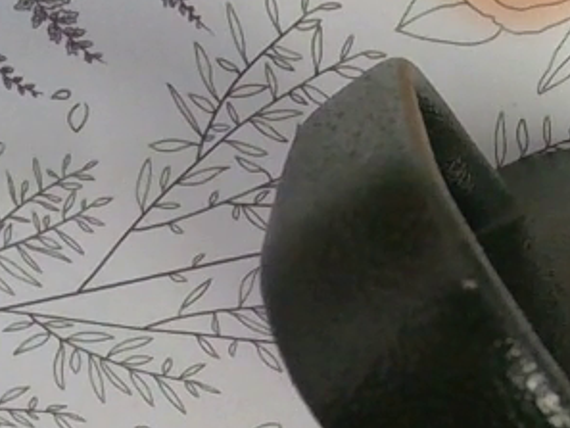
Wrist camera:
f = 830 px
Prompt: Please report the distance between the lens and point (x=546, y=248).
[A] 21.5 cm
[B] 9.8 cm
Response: B

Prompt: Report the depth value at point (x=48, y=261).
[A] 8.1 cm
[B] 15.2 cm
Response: B

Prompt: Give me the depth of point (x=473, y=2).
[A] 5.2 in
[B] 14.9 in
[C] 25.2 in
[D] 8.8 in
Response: A

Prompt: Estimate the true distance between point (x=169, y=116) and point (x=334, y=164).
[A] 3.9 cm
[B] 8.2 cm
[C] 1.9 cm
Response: B

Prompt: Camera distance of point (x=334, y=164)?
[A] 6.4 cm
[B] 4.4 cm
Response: A

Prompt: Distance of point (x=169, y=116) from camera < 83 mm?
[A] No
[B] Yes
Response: A

